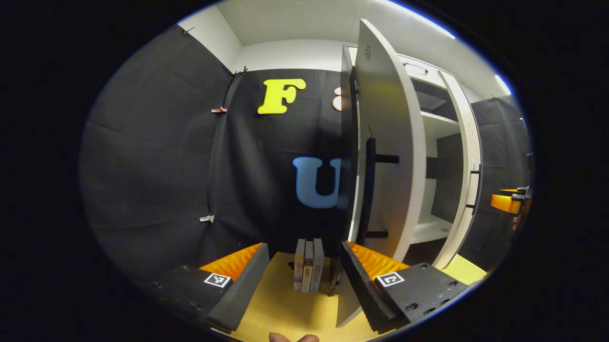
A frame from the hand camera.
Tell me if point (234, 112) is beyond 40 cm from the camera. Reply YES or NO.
YES
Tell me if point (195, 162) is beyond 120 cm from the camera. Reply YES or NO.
NO
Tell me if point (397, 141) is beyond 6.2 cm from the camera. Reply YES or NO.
YES
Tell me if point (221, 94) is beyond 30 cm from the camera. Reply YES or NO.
YES
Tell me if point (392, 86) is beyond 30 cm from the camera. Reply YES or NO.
NO
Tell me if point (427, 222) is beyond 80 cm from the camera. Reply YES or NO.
NO
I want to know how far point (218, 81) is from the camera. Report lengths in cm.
67.3 cm
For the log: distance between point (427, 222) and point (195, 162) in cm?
115.4 cm
